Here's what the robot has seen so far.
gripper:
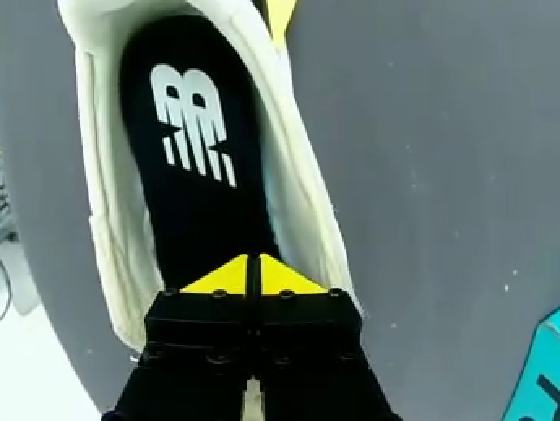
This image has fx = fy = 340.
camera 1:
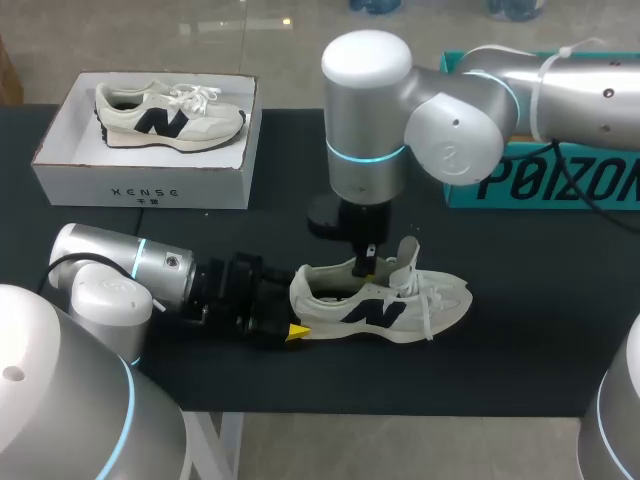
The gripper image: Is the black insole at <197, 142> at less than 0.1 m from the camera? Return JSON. {"value": false}
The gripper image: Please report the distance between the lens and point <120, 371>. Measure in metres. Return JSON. {"value_m": 0.231}
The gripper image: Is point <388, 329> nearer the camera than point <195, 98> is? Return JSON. {"value": false}
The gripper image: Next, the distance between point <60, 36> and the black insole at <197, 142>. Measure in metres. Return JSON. {"value_m": 0.126}
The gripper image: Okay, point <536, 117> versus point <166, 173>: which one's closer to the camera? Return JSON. {"value": "point <166, 173>"}
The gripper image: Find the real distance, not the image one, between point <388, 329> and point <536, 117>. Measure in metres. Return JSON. {"value_m": 0.182}
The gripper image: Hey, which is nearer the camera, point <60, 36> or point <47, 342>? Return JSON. {"value": "point <60, 36>"}
